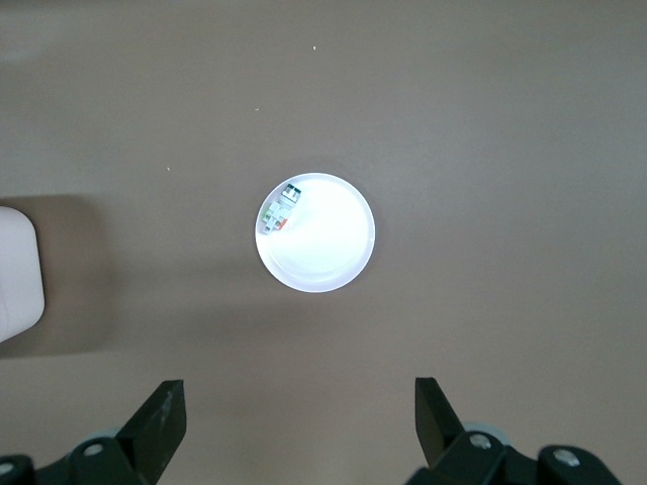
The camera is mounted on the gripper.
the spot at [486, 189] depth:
61.4 centimeters.
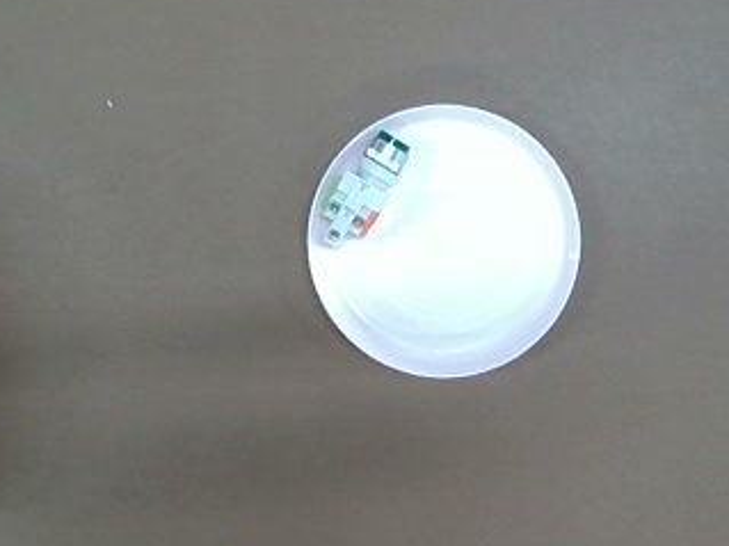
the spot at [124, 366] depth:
64.8 centimeters.
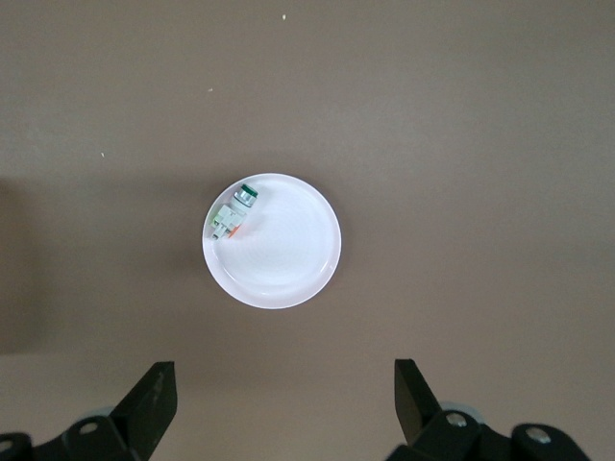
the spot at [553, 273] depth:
52.0 centimeters.
